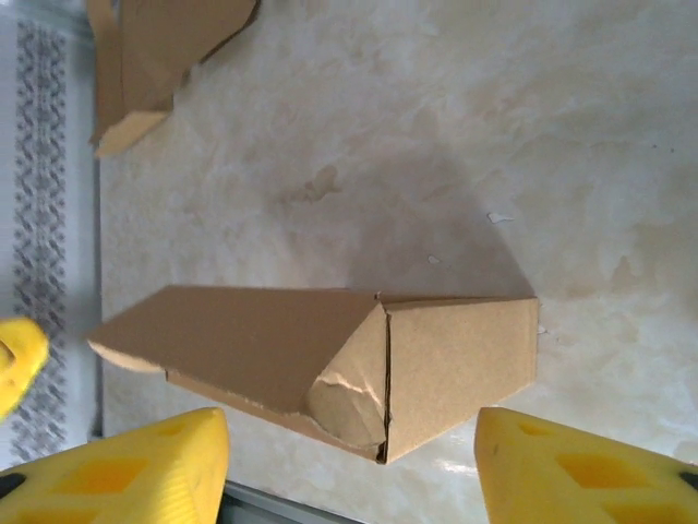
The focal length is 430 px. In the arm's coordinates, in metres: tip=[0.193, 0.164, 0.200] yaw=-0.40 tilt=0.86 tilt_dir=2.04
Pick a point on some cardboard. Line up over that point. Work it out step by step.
Cardboard: at (369, 373)
Where the gripper would land: (579, 346)
Offset right in the image: about -0.021 m
Offset up in the image: about 0.004 m
Image right, in the arm's axes = (cos(yaw), sin(yaw)) = (cos(-0.40), sin(-0.40)) = (0.921, -0.389)
Image up, in the arm's axes = (-sin(yaw), cos(yaw)) = (0.389, 0.921)
Move = offset right * image right + offset up * image up = -0.021 * (0.921, -0.389) + 0.004 * (0.389, 0.921) = (-0.018, 0.012) m
Goal = tip + move = (0.193, 0.164) + (-0.018, 0.012) = (0.175, 0.176) m
Length of the move = sqrt((-0.018)^2 + 0.012^2) = 0.022 m
Lined up to begin with (within 0.02 m)? 0.022 >= 0.02, so no
